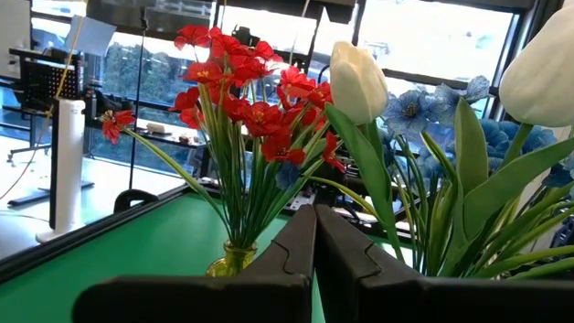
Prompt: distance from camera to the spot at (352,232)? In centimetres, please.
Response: About 7.9 centimetres

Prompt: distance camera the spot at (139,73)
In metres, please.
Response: About 3.793 metres

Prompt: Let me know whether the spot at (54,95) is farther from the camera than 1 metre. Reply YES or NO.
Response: YES

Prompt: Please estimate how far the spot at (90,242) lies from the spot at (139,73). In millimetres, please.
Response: About 3866 millimetres

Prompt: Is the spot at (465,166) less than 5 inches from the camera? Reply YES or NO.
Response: NO

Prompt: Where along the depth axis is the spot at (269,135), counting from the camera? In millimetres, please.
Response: About 252 millimetres

